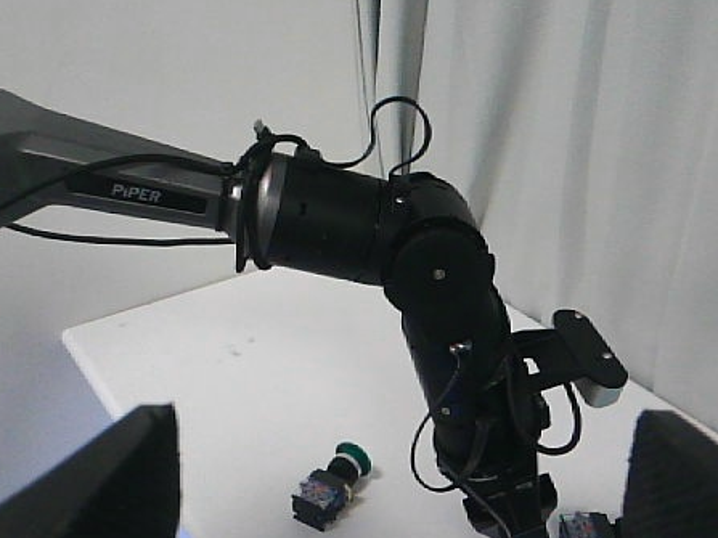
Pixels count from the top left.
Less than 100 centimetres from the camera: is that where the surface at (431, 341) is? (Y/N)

Y

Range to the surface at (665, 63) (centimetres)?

I'd estimate 70.6 centimetres.

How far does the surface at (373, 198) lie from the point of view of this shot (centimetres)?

Estimated at 40.0 centimetres.

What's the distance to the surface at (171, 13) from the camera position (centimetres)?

The surface at (171, 13) sits about 86.7 centimetres away.

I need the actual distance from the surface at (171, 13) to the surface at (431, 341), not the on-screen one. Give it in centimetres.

59.9 centimetres or so.

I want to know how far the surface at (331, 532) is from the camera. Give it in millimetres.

Estimated at 699 millimetres.

